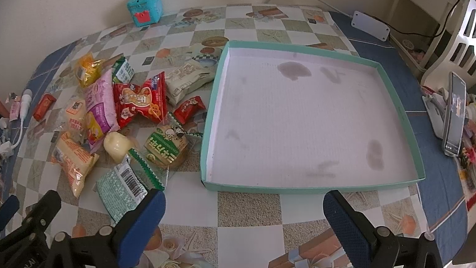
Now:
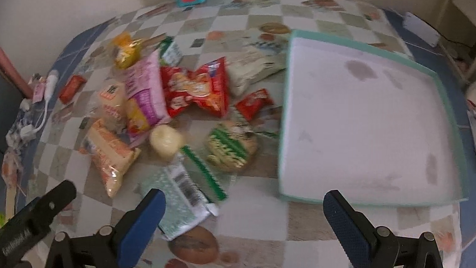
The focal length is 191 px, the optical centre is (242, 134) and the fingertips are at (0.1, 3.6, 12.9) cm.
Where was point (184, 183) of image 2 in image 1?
[128, 178]
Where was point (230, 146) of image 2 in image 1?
[164, 145]
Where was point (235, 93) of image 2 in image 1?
[173, 102]
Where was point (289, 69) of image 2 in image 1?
[218, 76]
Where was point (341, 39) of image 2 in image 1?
[276, 44]
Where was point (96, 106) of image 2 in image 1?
[64, 121]
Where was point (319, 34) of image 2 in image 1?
[253, 42]
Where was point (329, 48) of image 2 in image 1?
[262, 54]
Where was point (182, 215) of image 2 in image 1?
[127, 204]
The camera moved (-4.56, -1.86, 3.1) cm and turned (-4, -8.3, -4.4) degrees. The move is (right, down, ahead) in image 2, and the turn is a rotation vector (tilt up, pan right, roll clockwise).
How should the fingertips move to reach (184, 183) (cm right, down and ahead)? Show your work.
In image 1: (128, 178)
Lens distortion: too large to triangulate
Depth by eye ≈ 16.0 cm
Right of the camera ≈ -5.2 cm
Down from the camera ≈ 4.4 cm
Offset = (right, down, depth) - fingertips = (-5.2, 4.4, 16.0) - (0.1, 3.6, 12.9) = (-5.3, 0.8, 3.1) cm
Between the fingers? no
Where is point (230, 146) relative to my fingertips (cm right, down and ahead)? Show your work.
In image 1: (164, 145)
Lens distortion: too large to triangulate
Depth by eye ≈ 18.0 cm
Right of the camera = (x - centre x) · depth / focal length = (230 - 242) · 18.0 / 191 = -1.1 cm
Down from the camera = (y - centre y) · depth / focal length = (146 - 134) · 18.0 / 191 = 1.1 cm
Offset = (right, down, depth) - fingertips = (-1.1, 1.1, 18.0) - (0.1, 3.6, 12.9) = (-1.2, -2.5, 5.1) cm
Between the fingers? no
